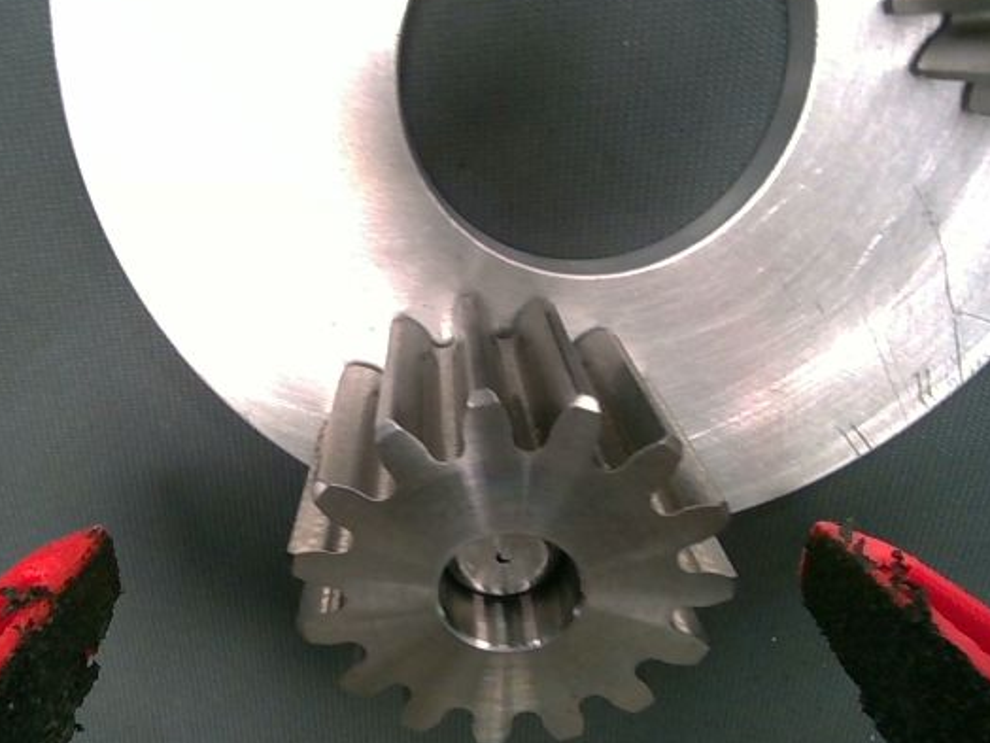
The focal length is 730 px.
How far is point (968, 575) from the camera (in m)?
0.12
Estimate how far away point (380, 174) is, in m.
0.09
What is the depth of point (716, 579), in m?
0.08
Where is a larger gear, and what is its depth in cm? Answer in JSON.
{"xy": [509, 520], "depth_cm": 7.8}
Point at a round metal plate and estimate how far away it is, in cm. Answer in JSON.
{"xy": [811, 318], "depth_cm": 9.9}
